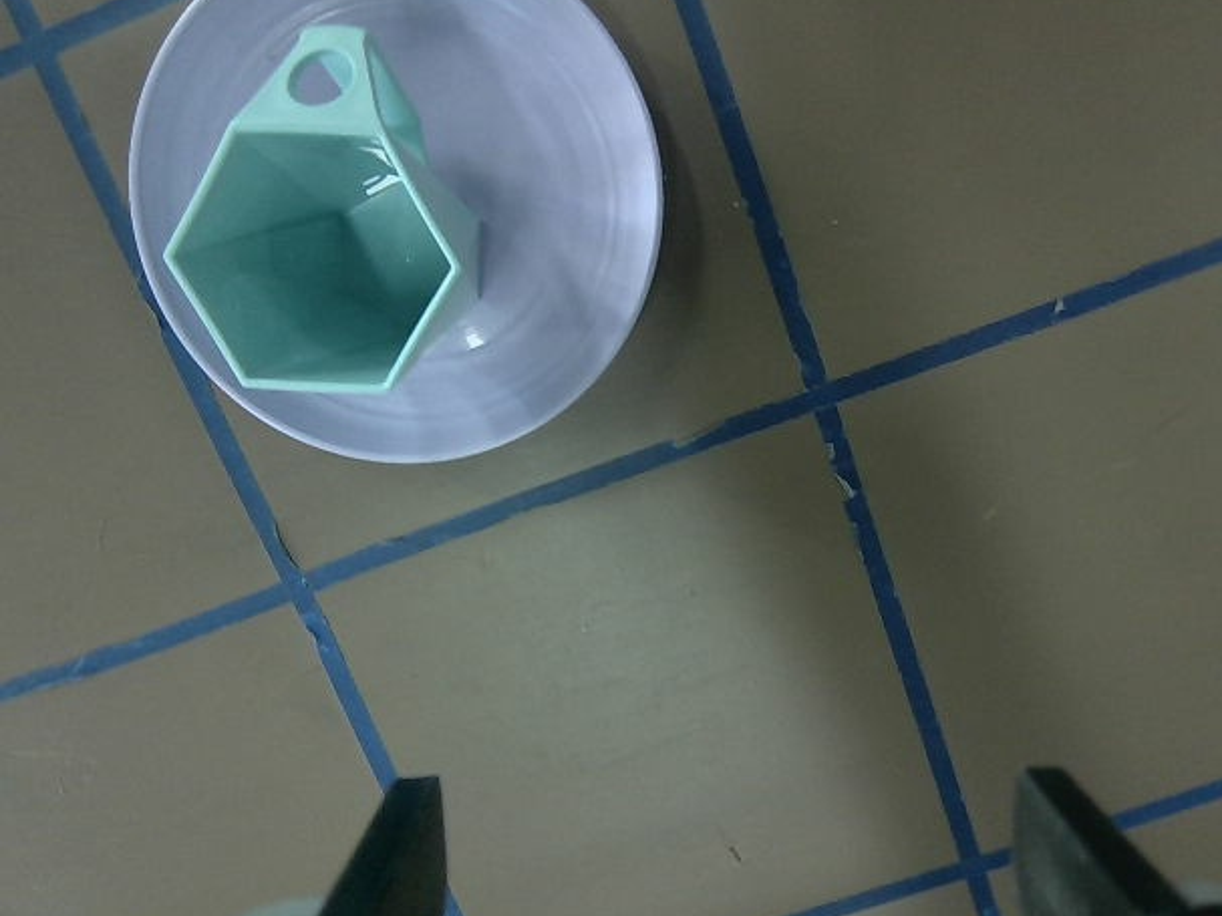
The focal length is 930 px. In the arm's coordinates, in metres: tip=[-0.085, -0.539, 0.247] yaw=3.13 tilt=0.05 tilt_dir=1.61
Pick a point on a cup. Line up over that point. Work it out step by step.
Cup: pixel (323, 276)
Where the gripper would land: (680, 497)
Gap right in the picture: about -0.136 m
Gap up in the picture: about 0.096 m
Picture right, in the arm's axes = (cos(yaw), sin(yaw)) = (cos(3.13), sin(3.13)) = (-1.000, 0.012)
Picture up, in the arm's axes = (-sin(yaw), cos(yaw)) = (-0.012, -1.000)
Move = gap right * picture right + gap up * picture up = -0.136 * (-1.000, 0.012) + 0.096 * (-0.012, -1.000) = (0.135, -0.098) m
Target = tip + move = (-0.085, -0.539) + (0.135, -0.098) = (0.050, -0.637) m
Length of the move = sqrt(0.135^2 + (-0.098)^2) = 0.167 m
Lined up to begin with (within 0.02 m)? 0.167 >= 0.02, so no
